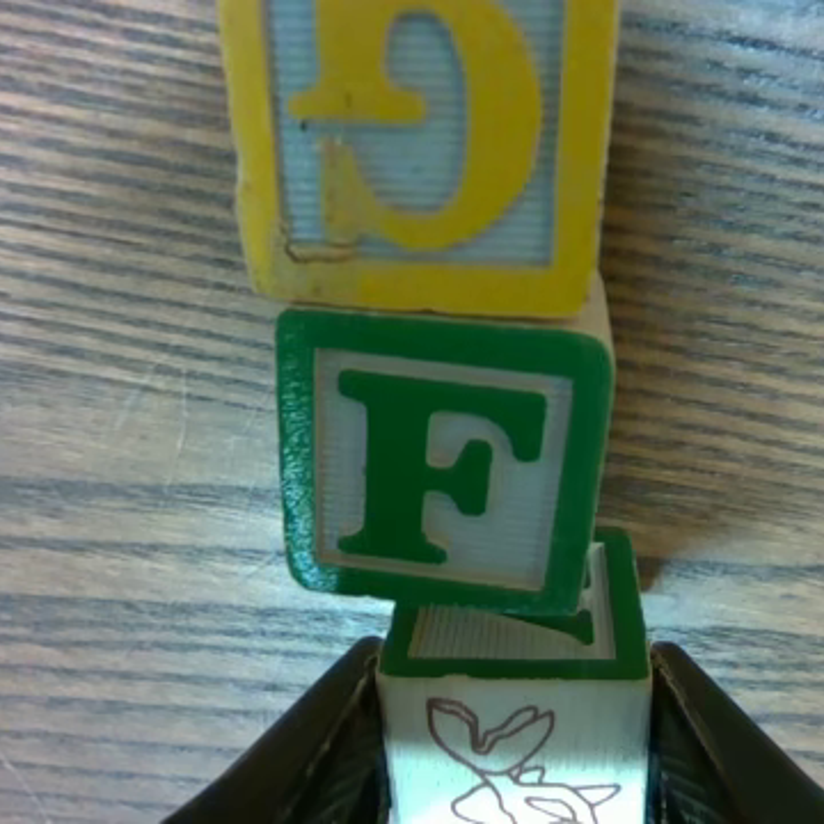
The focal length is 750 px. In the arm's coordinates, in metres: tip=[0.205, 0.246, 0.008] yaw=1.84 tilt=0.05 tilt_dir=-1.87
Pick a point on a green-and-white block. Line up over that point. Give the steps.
Green-and-white block: at (518, 731)
Going straight down, the gripper lands at: (514, 681)
Offset right in the picture ≈ 0.001 m
Offset up in the picture ≈ 0.005 m, after correcting for the viewing angle (in raw pixels, the point is below the landing spot)
Picture right, in the arm's axes = (cos(yaw), sin(yaw)) = (cos(1.84), sin(1.84)) = (-0.266, 0.964)
Picture up, in the arm's axes = (-sin(yaw), cos(yaw)) = (-0.964, -0.266)
Move = offset right × picture right + offset up × picture up = 0.001 × (-0.266, 0.964) + 0.005 × (-0.964, -0.266) = (-0.005, 0.000) m
Goal = tip + move = (0.205, 0.246) + (-0.005, 0.000) = (0.200, 0.246) m
Length of the move = √((-0.005)² + 0.000²) = 0.005 m
Lined up before moving (within 0.02 m)? 0.005 < 0.02, so yes
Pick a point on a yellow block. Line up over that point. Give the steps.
Yellow block: at (420, 147)
Going straight down, the gripper lands at: (514, 681)
Offset right in the picture ≈ -0.007 m
Offset up in the picture ≈ 0.065 m
Picture right, in the arm's axes = (cos(yaw), sin(yaw)) = (cos(1.84), sin(1.84)) = (-0.266, 0.964)
Picture up, in the arm's axes = (-sin(yaw), cos(yaw)) = (-0.964, -0.266)
Move = offset right × picture right + offset up × picture up = -0.007 × (-0.266, 0.964) + 0.065 × (-0.964, -0.266) = (-0.061, -0.024) m
Goal = tip + move = (0.205, 0.246) + (-0.061, -0.024) = (0.144, 0.222) m
Length of the move = √((-0.061)² + (-0.024)²) = 0.066 m
Lined up before moving (within 0.02 m)? 0.066 ≥ 0.02, so no
